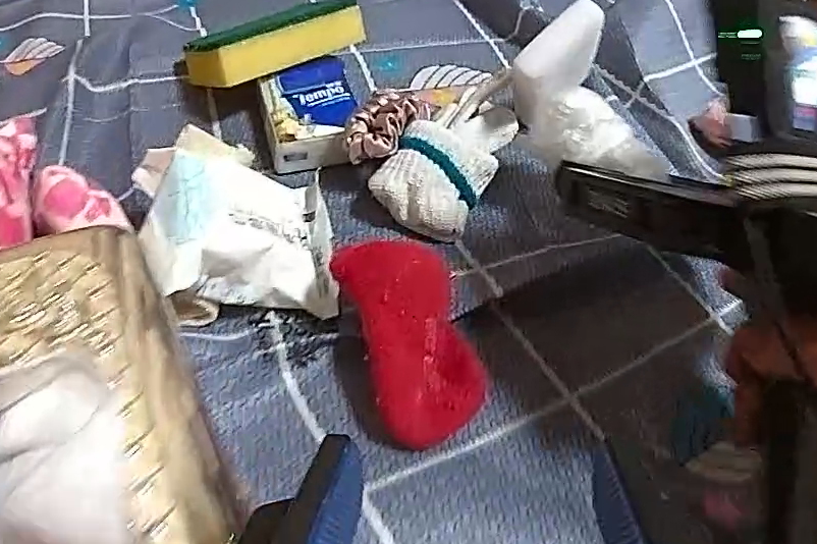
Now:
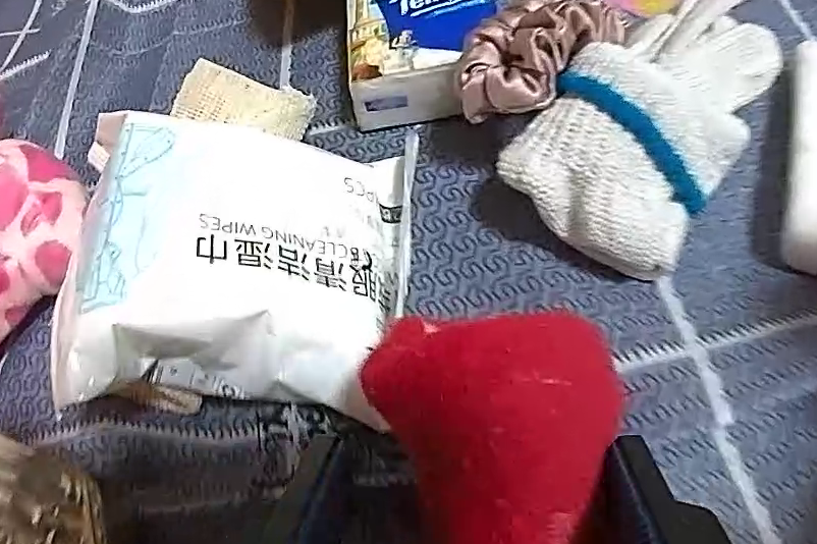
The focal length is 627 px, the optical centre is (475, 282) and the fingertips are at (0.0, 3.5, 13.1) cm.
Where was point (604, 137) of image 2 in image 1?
[425, 166]
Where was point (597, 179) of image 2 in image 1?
[422, 188]
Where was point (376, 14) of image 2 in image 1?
[286, 104]
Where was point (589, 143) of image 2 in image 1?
[418, 170]
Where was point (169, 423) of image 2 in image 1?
[194, 330]
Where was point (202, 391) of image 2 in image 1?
[223, 302]
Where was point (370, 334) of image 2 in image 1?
[313, 268]
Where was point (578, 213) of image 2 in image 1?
[413, 206]
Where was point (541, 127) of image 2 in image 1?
[391, 164]
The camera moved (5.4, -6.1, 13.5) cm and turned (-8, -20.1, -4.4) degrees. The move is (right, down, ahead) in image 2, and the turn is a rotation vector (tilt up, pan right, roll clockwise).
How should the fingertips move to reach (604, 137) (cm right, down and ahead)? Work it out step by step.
Match in image 1: (425, 166)
Lens distortion: small
Without the rotation = (425, 166) rotated by (8, 20.1, 4.4) degrees = (666, 70)
Parallax in y = 70 - 137 = -67 px
Pixels from centre = 70 - 282 = -212 px
Depth = (focal length × move down - pixels from centre × move ahead) / parallax = (627 × (-6.1) - (-212) × 13.5) / (-67) = (-3824.7 - (-2862)) / (-67) = -962.7 / (-67) = 14.4 cm
Right of the camera = (x - centre x) × depth / focal length = (604 - 475) × 14.4 / 627 = 3.0 cm
Down from the camera = (y - centre y) × depth / focal length = (137 - 282) × 14.4 / 627 = -3.3 cm
Offset = (right, down, depth) - fingertips = (3.0, -3.3, 14.4) - (0.0, 3.5, 13.1) = (3.0, -6.8, 1.3) cm
Between the fingers? no
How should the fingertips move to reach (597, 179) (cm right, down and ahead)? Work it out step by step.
Match in image 1: (422, 188)
Lens distortion: small
Without the rotation = (422, 188) rotated by (8, 20.1, 4.4) degrees = (660, 95)
Parallax in y = 95 - 179 = -84 px
Pixels from centre = 95 - 282 = -187 px
Depth = (focal length × move down - pixels from centre × move ahead) / parallax = (627 × (-6.1) - (-187) × 13.5) / (-84) = (-3824.7 - (-2524.5)) / (-84) = -1300.2 / (-84) = 15.5 cm
Right of the camera = (x - centre x) × depth / focal length = (597 - 475) × 15.5 / 627 = 3.0 cm
Down from the camera = (y - centre y) × depth / focal length = (179 - 282) × 15.5 / 627 = -2.5 cm
Offset = (right, down, depth) - fingertips = (3.0, -2.5, 15.5) - (0.0, 3.5, 13.1) = (3.0, -6.0, 2.4) cm
Between the fingers? no
